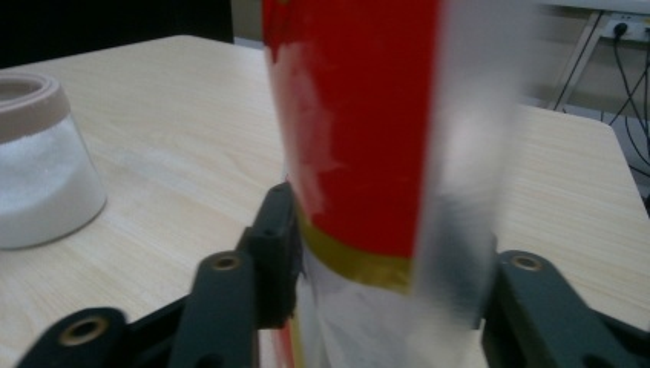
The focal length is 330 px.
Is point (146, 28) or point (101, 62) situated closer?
point (101, 62)

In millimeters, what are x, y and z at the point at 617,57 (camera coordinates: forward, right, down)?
(1175, 1041, -454)

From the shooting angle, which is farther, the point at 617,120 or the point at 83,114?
the point at 617,120

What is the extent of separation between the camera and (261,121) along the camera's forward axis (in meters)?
0.387

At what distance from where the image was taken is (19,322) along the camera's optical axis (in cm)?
17.7

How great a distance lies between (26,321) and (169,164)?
0.524 feet

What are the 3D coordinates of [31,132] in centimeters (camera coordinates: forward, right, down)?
(18.7, -16.6, -3.0)

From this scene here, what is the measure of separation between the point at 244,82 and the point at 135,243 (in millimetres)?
327

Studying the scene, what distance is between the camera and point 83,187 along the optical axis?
22.7 cm

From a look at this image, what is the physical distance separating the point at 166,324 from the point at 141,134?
342mm

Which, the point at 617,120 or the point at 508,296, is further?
the point at 617,120

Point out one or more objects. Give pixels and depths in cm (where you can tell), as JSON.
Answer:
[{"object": "jar", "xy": [37, 177], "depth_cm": 20.0}, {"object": "bag", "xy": [353, 138]}]

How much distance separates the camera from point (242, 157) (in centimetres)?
32.3

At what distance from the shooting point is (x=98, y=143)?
33.5 cm

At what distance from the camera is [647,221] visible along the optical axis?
27.0 cm

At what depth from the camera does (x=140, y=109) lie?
0.405m

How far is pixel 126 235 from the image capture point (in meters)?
0.231

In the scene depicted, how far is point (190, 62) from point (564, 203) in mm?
557
